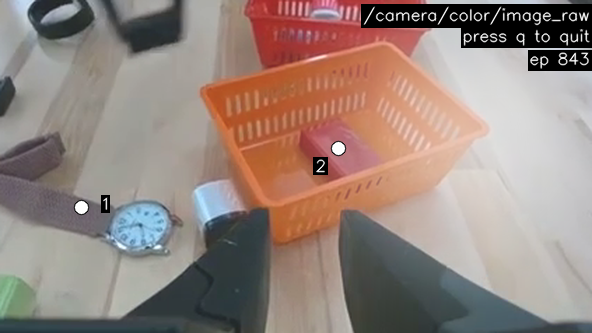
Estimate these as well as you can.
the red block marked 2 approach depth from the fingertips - 20.6cm
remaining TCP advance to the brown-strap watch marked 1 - 16.9cm
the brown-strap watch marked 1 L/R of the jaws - Left
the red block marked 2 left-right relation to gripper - Right
